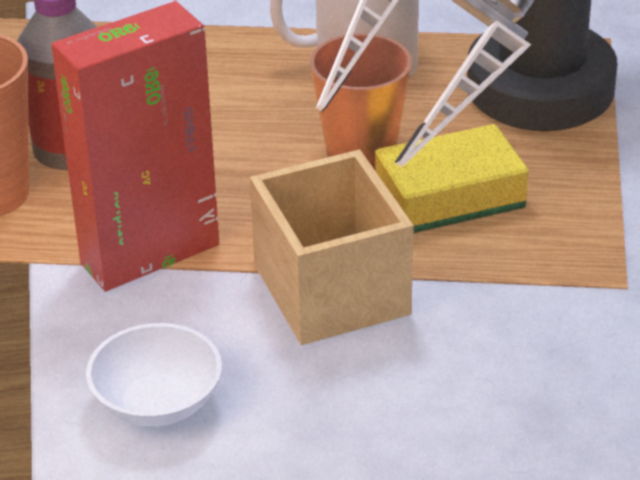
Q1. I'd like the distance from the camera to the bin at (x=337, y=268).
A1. 1.17 m

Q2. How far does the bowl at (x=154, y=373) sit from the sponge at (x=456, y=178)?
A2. 0.26 m

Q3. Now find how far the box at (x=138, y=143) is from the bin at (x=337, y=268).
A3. 0.16 m

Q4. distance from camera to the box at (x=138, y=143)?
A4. 1.19 m

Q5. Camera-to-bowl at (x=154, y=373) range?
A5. 1.17 m

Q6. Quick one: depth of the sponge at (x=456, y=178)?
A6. 1.28 m

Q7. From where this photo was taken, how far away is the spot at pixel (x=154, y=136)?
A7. 1.19 m

